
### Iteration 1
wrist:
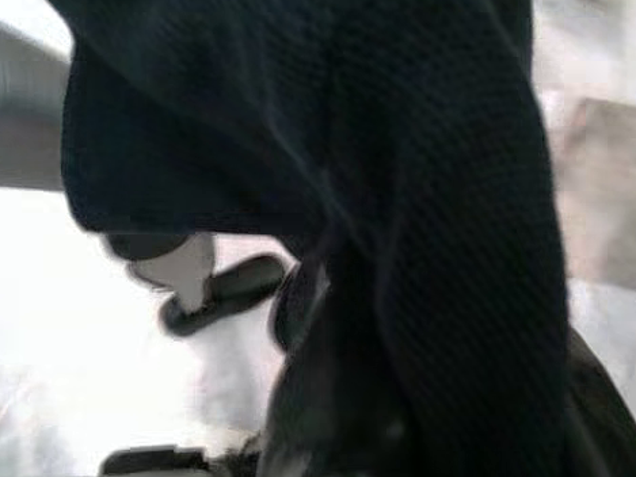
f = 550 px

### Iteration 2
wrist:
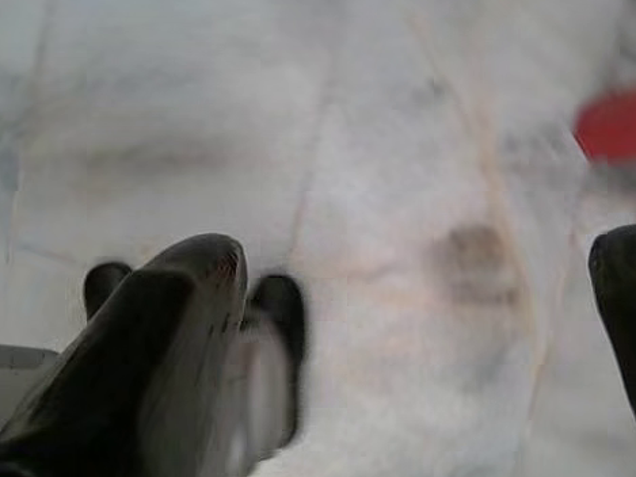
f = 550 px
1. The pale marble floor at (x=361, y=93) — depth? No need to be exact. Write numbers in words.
Sixty-one centimetres.
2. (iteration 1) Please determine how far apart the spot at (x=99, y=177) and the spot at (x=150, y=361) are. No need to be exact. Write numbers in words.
Sixty-nine centimetres.
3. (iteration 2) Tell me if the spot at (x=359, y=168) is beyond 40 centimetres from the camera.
Yes.
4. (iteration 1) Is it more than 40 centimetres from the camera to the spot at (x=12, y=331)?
Yes.
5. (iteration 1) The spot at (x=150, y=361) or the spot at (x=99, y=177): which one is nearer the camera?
The spot at (x=99, y=177).
